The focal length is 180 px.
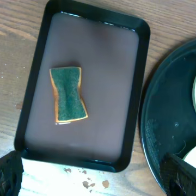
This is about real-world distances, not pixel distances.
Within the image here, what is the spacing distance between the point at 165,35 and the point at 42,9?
24.9 centimetres

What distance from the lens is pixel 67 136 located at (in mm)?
313

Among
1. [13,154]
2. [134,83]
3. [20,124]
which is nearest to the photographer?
[13,154]

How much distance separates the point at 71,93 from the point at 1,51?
0.149 m

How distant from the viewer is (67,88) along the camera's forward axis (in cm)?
29.7

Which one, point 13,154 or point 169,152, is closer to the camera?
point 13,154

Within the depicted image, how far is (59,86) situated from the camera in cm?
29.7

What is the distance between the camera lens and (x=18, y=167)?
92 millimetres

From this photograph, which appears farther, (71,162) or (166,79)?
(166,79)

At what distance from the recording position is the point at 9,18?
12.43 inches

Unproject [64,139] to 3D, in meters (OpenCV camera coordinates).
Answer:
(-0.060, 0.074, 0.311)

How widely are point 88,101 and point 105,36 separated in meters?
0.128

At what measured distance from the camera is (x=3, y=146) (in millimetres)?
295

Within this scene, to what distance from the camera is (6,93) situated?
30.4 centimetres

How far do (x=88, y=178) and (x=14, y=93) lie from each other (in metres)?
0.201

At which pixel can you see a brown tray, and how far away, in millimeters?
[38,81], 311 millimeters

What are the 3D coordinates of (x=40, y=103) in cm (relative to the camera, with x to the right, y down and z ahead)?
(-10.2, 0.9, 30.8)

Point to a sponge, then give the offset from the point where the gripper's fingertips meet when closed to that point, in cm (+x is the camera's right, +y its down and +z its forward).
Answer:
[69, 94], offset (-4.4, -3.9, 20.2)

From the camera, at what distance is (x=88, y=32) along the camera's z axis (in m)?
0.335
